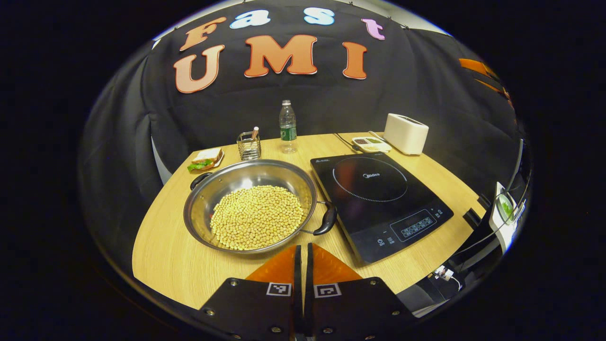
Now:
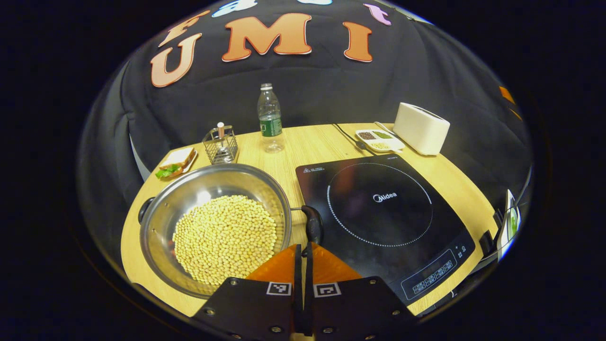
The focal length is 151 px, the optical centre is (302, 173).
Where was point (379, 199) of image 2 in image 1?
[367, 176]
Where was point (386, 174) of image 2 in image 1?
[373, 164]
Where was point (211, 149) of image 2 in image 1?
[242, 148]
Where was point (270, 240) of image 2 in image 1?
[295, 203]
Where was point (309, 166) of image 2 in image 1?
[319, 159]
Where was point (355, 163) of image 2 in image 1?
[350, 157]
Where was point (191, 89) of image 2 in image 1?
[215, 99]
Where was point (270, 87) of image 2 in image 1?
[289, 103]
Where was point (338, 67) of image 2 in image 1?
[338, 85]
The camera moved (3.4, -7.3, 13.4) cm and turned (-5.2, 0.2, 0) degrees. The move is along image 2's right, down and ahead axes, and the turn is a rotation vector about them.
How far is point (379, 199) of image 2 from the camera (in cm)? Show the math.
Same point in image 1: (367, 176)
Lens distortion: too large to triangulate
Depth by eye ≈ 22.7 cm
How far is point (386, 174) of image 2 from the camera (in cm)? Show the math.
Same point in image 1: (373, 164)
Lens distortion: too large to triangulate
Depth by eye ≈ 27.5 cm
